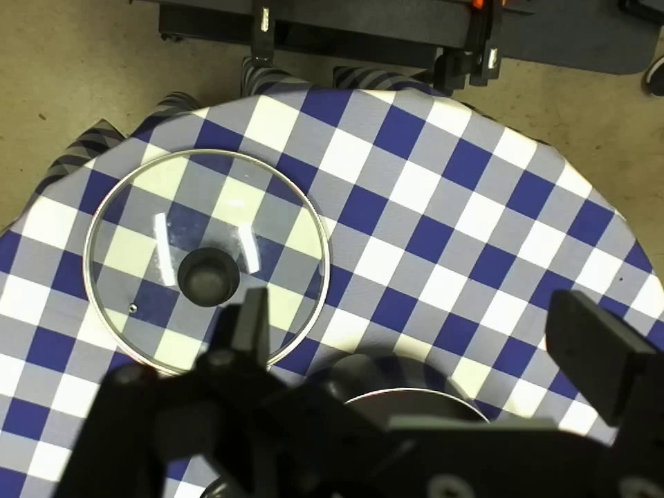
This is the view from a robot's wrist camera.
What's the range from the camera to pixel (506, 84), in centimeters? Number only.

131.0

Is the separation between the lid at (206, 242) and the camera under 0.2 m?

Nope.

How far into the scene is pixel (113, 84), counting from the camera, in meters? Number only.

1.151

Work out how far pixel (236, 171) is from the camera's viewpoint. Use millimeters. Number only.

498

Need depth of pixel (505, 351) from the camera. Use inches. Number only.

23.5

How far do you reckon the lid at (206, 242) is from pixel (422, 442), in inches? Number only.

17.7

